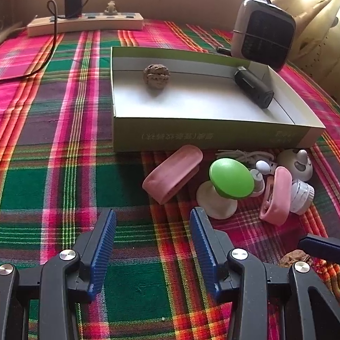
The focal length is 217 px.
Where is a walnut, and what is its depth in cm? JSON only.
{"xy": [156, 76], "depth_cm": 22.5}
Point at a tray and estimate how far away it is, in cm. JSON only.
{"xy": [208, 135], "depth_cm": 17.2}
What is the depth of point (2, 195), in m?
0.133
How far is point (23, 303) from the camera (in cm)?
5.9
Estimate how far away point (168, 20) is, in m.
0.549
